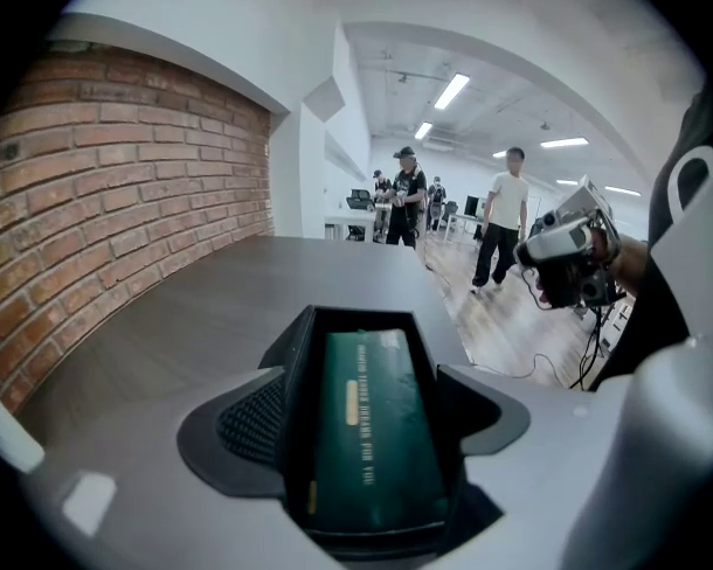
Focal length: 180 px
### Does the surface at column 318, row 310 fall at a range of less than 10 inches from the camera? Write 1 for yes and 0 for no.
1

### depth from camera for the surface at column 233, row 207
~24.9 inches

### Depth of the surface at column 318, row 221 minus depth of the rectangular black container near column 297, row 356?
~40.6 inches

### Distance between the rectangular black container near column 297, row 356 and the surface at column 431, row 347 please
~8.4 inches

### Check: the surface at column 431, row 347 nearer than 7 inches to camera? Write 1 for yes and 0 for no.
0

### Taking depth into account, what's the distance between the surface at column 318, row 310 and the surface at column 459, row 180?
~228.5 inches

